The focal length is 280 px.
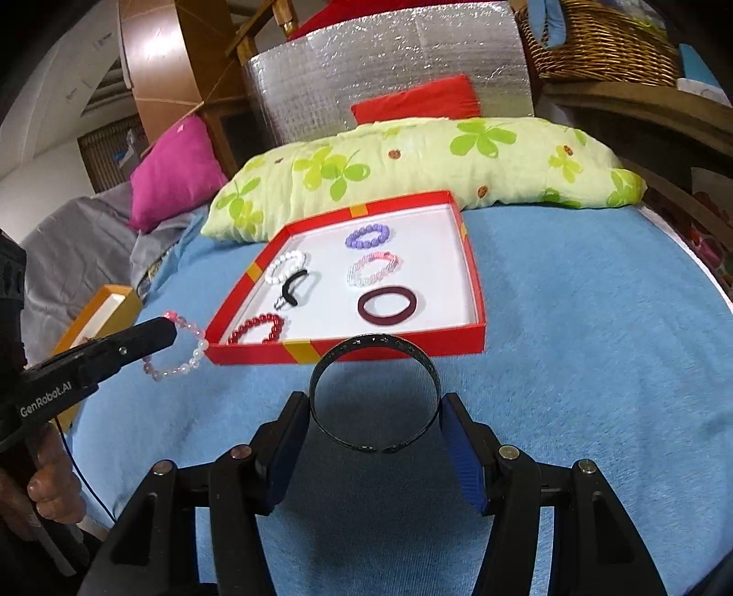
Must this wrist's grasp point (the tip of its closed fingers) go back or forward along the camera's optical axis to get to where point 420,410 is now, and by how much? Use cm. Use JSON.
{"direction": "forward", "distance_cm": 4.6}

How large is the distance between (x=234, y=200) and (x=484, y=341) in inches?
19.84

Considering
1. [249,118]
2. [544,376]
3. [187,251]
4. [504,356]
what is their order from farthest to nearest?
[249,118]
[187,251]
[504,356]
[544,376]

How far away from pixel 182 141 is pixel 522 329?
1044mm

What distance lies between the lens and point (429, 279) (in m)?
0.264

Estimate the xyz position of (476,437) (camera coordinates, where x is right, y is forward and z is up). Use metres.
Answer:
(0.035, 0.083, -0.038)

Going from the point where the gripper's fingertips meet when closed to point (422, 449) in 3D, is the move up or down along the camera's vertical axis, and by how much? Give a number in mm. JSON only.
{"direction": "down", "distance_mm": 40}

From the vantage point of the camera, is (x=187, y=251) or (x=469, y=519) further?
(x=187, y=251)

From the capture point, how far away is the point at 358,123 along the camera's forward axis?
0.794 metres

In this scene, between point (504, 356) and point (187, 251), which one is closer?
point (504, 356)

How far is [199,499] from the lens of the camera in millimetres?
60

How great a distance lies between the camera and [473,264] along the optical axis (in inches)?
8.76

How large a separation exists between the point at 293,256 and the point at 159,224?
0.682 m

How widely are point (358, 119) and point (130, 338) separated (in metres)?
0.983

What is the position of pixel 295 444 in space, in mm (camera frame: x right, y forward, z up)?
(-28, 96, -45)

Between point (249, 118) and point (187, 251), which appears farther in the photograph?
point (249, 118)

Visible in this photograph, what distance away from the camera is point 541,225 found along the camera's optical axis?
305 mm

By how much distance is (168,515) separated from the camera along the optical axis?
1.74 inches

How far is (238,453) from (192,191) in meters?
0.907

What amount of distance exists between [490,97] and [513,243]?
0.758 meters

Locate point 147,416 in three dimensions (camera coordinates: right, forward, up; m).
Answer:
(-0.256, 0.234, -0.107)

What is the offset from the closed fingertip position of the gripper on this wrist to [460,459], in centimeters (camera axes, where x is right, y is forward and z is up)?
(3.0, -4.2, -1.1)

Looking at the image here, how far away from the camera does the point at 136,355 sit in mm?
122

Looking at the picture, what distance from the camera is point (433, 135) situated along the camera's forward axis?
0.354 m

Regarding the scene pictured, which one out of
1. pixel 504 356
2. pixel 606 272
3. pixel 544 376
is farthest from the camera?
pixel 606 272

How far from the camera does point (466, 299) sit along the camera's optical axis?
0.234 meters

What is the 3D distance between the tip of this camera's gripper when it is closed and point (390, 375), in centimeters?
7.5
